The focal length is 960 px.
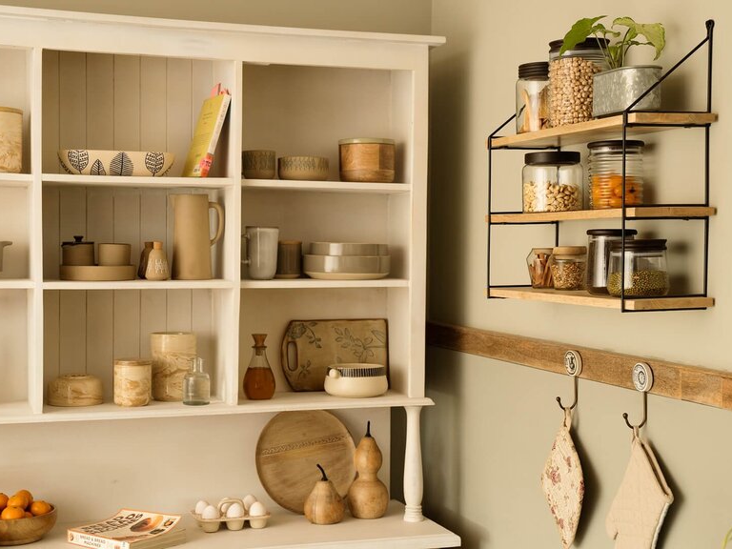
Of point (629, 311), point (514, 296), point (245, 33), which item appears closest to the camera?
point (629, 311)

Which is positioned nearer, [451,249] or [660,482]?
[660,482]

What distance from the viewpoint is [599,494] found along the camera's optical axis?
2.23 m

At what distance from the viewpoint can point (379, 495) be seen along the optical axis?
9.41 feet

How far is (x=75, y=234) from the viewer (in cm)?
275

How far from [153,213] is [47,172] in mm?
319

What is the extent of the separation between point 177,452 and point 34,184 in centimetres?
92

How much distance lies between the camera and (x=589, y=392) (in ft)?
7.44

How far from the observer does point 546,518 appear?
2.45 meters

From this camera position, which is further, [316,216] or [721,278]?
[316,216]

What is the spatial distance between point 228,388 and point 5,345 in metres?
0.64

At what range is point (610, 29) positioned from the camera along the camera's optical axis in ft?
7.08

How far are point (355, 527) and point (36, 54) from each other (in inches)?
61.5

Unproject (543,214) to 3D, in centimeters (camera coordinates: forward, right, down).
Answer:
(213, 39, -13)

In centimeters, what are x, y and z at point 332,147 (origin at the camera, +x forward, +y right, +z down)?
(301, -11, -40)

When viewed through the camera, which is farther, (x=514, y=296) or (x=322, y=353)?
(x=322, y=353)

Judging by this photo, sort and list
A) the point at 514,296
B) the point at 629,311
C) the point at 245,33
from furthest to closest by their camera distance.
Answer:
the point at 245,33 > the point at 514,296 > the point at 629,311

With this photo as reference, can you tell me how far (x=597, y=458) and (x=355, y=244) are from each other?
3.05ft

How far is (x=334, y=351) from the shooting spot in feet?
9.86

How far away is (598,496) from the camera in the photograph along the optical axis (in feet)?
7.34

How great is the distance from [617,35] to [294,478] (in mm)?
1684

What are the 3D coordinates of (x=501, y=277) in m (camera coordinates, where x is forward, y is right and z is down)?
(2.64, 0.37, 0.01)

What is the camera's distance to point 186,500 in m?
2.90
